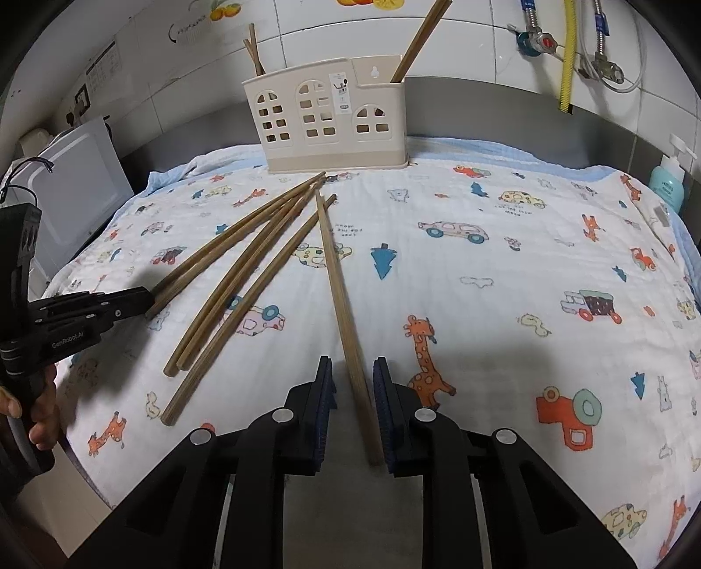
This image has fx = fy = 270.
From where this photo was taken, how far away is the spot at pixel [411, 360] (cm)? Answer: Estimated at 13.0 centimeters.
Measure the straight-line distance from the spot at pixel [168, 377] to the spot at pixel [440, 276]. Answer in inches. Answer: The distance is about 7.4 inches.
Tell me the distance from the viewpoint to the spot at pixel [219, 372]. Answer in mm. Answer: I'd estimate 137 millimeters.
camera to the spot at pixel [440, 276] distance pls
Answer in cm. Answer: Looks like 16.5 centimeters.
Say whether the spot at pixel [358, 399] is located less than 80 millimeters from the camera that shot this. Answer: no
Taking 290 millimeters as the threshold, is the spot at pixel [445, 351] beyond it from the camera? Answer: no
